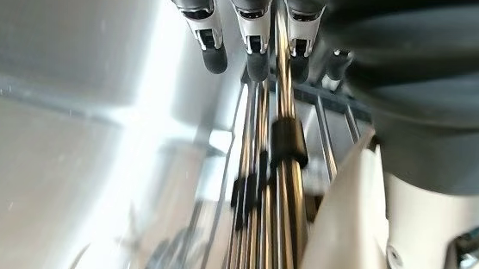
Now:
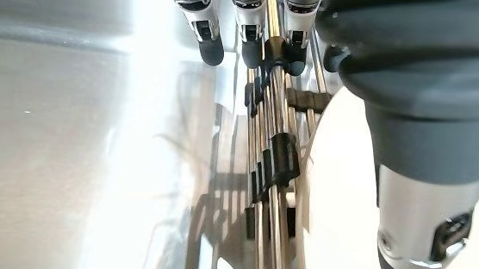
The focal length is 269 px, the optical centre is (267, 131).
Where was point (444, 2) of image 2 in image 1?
on the gripper
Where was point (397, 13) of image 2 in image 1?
on the gripper
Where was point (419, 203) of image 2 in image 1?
on the gripper
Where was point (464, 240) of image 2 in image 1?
on the gripper
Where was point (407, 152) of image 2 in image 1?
on the gripper
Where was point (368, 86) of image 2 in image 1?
on the gripper
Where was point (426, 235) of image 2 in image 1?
on the gripper
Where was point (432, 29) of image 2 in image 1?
on the gripper
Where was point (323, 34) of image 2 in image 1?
on the gripper
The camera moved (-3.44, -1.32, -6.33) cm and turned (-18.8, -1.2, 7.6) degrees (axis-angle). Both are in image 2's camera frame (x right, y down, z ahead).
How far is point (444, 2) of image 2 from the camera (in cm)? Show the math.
In image 1: it moves with the camera, so can't triangulate
Estimated depth ~ 4.7 cm
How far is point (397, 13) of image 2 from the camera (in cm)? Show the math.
In image 1: it moves with the camera, so can't triangulate
Estimated depth ~ 5.1 cm
